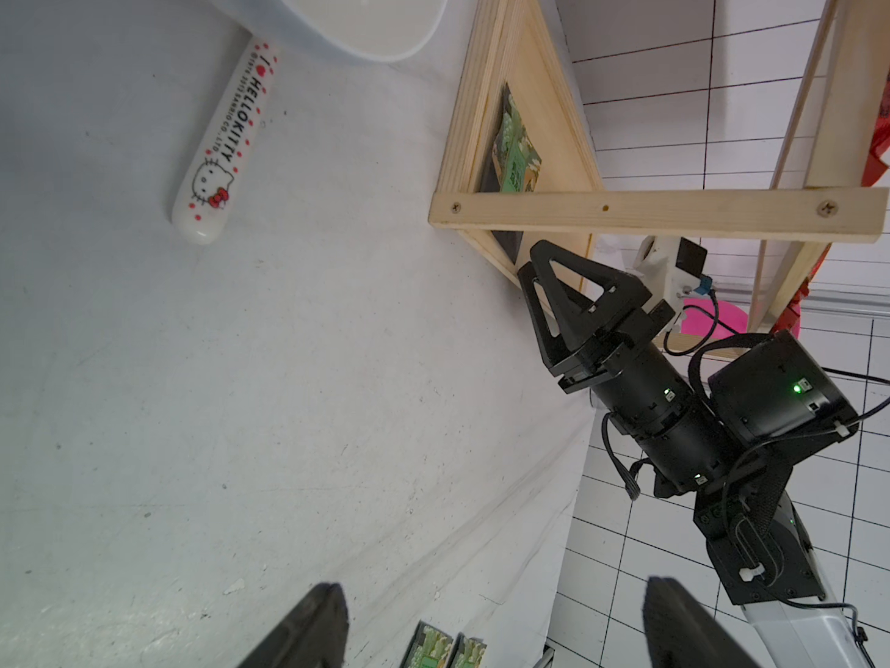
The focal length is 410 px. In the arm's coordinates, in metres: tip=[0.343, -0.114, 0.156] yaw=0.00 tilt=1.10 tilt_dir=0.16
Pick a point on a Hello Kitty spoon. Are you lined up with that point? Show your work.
Hello Kitty spoon: pixel (223, 154)
Going straight down, the gripper lands at: (157, 451)
Gap right in the picture ≈ 0.042 m
Gap up in the picture ≈ 0.099 m
Picture right, in the arm's axes = (cos(yaw), sin(yaw)) = (cos(0.00), sin(0.00)) = (1.000, 0.000)
Picture up, in the arm's axes = (-sin(yaw), cos(yaw)) = (0.000, 1.000)
Move = gap right × picture right + gap up × picture up = 0.042 × (1.000, 0.000) + 0.099 × (0.000, 1.000) = (0.042, 0.099) m
Target = tip + move = (0.343, -0.114) + (0.042, 0.099) = (0.385, -0.015) m
Length of the move = √(0.042² + 0.099²) = 0.108 m
Lined up (within 0.02 m)? 0.108 ≥ 0.02, so no
